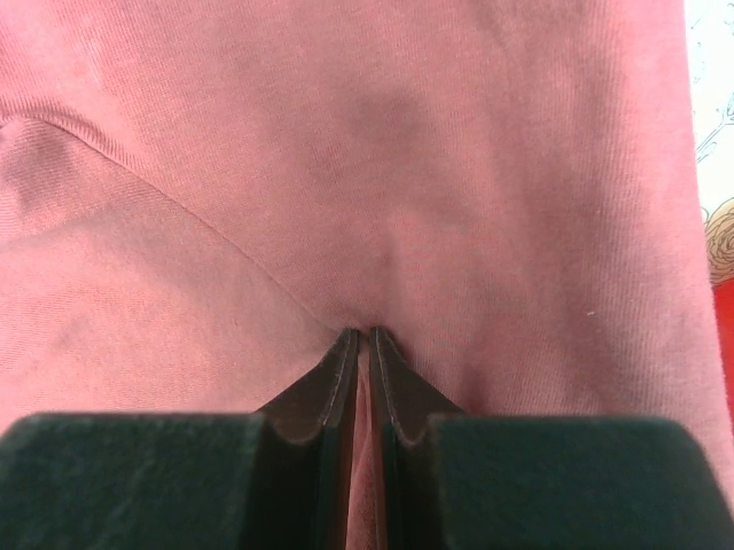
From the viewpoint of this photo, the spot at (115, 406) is 0.15 meters away.
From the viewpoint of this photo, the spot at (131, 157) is 0.12 meters away.
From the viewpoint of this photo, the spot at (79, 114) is 0.11 meters away.
